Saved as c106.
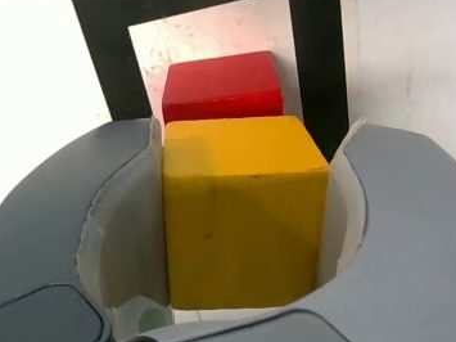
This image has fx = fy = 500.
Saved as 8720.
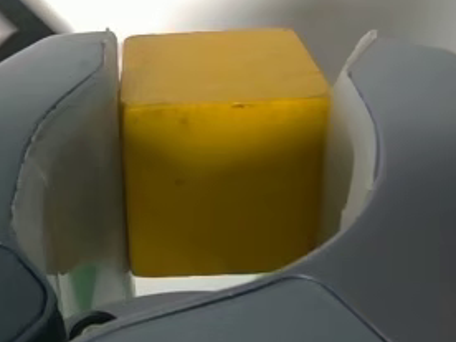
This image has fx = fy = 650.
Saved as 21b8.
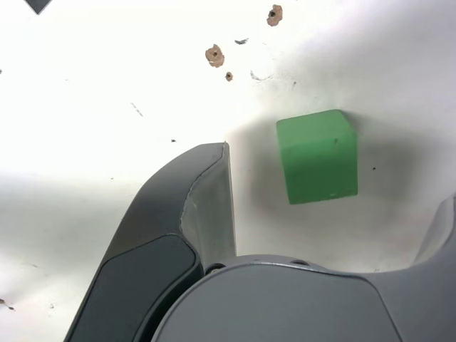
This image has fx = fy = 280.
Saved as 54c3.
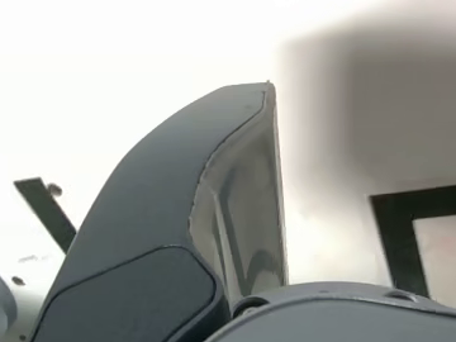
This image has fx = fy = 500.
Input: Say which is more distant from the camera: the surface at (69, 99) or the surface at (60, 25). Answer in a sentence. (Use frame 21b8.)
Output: Of the two, the surface at (69, 99) and the surface at (60, 25), the farther is the surface at (69, 99).
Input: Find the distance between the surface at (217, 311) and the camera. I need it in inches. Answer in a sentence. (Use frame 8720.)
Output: By my estimate, the surface at (217, 311) is 2.5 inches from the camera.
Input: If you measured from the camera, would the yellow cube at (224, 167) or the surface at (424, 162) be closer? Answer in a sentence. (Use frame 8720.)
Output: Between the yellow cube at (224, 167) and the surface at (424, 162), the lens is nearest to the surface at (424, 162).
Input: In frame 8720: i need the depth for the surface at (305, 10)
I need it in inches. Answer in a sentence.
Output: The camera sees the surface at (305, 10) at a depth of 10.4 inches.
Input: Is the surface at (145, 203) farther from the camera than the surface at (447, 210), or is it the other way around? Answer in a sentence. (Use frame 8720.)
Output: Of the two, the surface at (145, 203) and the surface at (447, 210), the farther is the surface at (145, 203).
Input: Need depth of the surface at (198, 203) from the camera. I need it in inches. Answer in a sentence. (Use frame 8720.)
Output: By my estimate, the surface at (198, 203) is 4.5 inches from the camera.
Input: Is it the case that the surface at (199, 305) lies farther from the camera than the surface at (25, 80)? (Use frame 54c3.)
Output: No.
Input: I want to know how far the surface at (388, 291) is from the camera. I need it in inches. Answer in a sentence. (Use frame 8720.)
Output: From the lens, the surface at (388, 291) is about 2.6 inches away.
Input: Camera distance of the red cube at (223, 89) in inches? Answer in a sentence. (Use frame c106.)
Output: The distance between the camera and the red cube at (223, 89) comes out to 6.8 inches.
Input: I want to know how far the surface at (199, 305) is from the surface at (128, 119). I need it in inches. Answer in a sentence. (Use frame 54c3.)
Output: The 3D distance between the surface at (199, 305) and the surface at (128, 119) comes to 7.3 inches.
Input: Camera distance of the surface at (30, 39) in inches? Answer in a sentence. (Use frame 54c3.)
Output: The estimated depth of the surface at (30, 39) from the camera is 9.0 inches.
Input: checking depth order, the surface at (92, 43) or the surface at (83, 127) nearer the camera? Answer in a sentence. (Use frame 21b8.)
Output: The nearer to the camera, of the surface at (92, 43) and the surface at (83, 127), is the surface at (92, 43).
